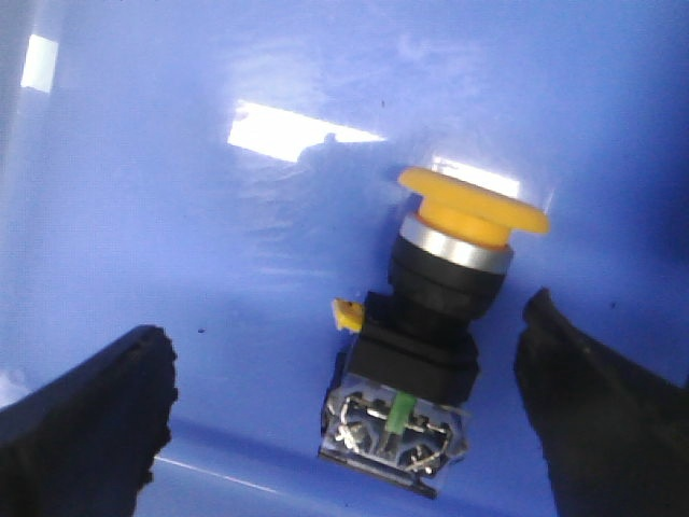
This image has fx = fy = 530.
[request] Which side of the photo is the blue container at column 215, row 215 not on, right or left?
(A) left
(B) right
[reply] B
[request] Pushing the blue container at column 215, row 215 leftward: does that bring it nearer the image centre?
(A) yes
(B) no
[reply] B
